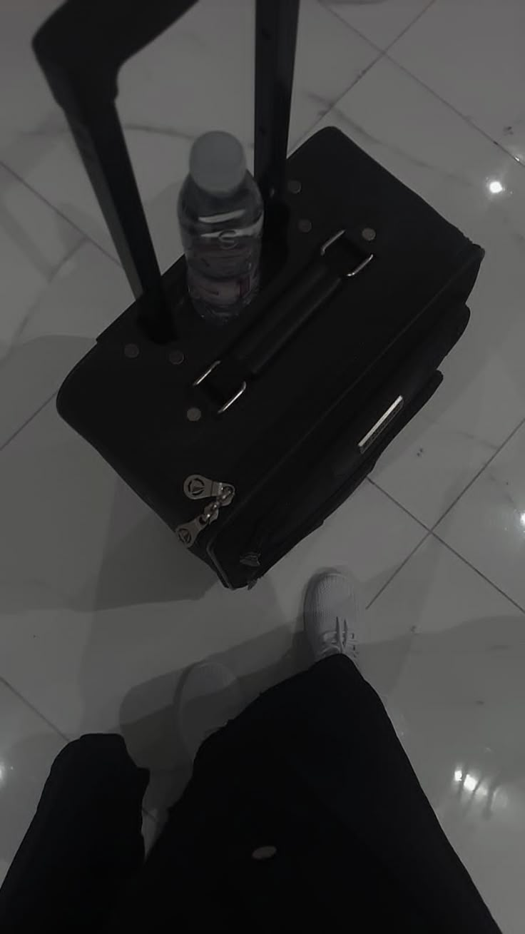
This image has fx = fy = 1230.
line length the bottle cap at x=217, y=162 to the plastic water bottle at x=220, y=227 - 66 mm
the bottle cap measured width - 41 mm
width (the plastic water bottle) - 57 mm
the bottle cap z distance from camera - 806 mm
